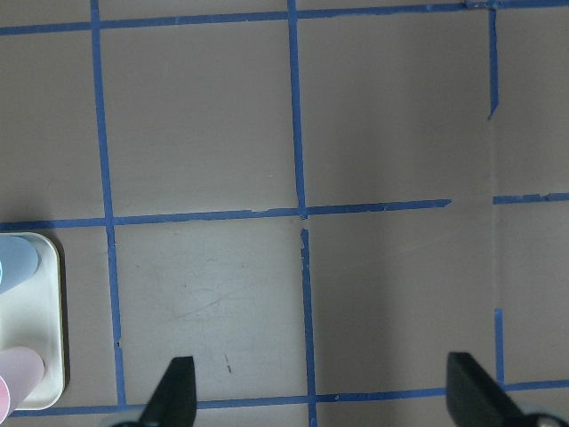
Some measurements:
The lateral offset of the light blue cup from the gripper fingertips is 32 centimetres to the left.
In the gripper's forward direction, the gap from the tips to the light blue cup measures 31 centimetres.
